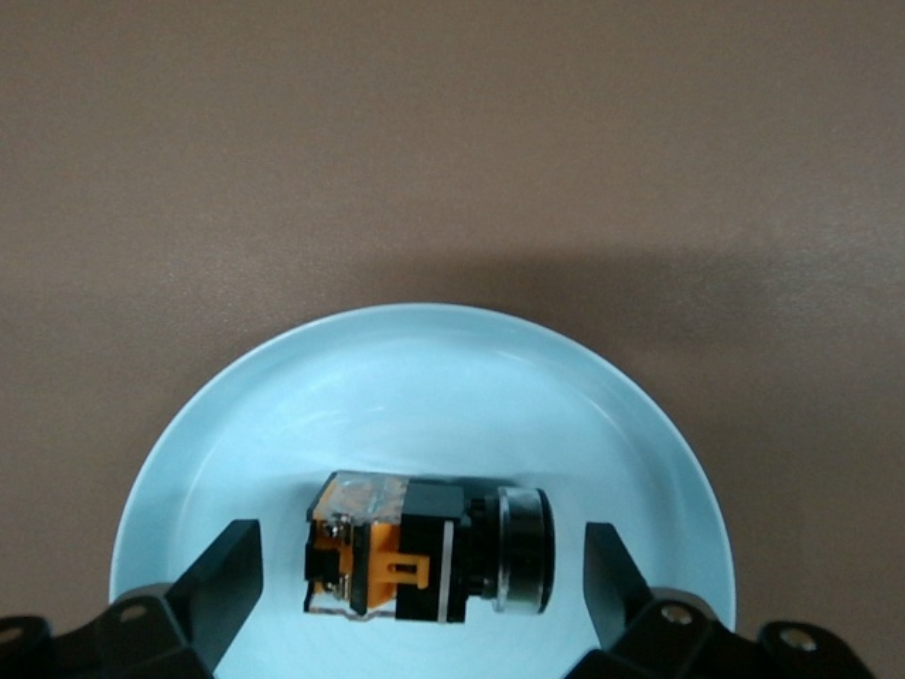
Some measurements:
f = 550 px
### How far are the fingers' ends from the light blue plate at pixel <403, 388>?
2.0 inches

